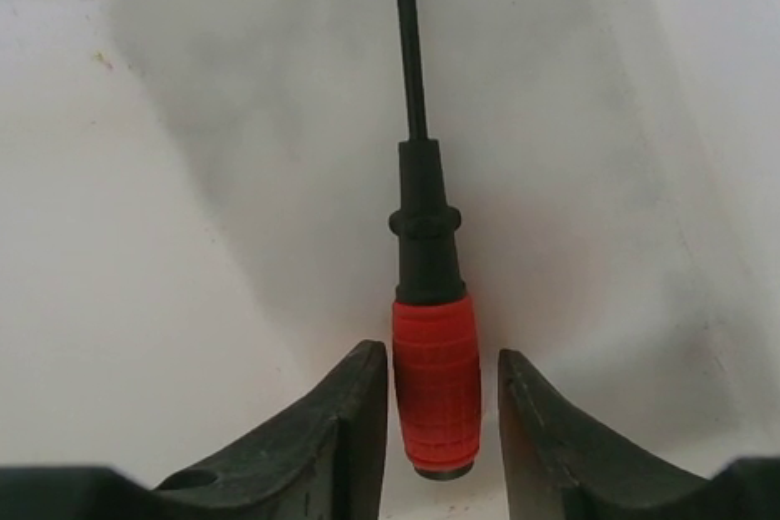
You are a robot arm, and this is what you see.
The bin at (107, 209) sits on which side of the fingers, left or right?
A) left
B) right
A) left
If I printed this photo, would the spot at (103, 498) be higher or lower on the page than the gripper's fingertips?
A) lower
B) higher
A) lower
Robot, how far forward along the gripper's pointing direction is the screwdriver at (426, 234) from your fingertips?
8 millimeters.
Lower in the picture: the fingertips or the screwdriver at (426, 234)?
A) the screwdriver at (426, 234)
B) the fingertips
B) the fingertips
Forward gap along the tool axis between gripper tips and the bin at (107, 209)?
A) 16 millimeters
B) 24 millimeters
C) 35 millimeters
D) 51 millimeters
C) 35 millimeters
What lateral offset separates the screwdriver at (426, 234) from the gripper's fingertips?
Left by 3 millimeters.
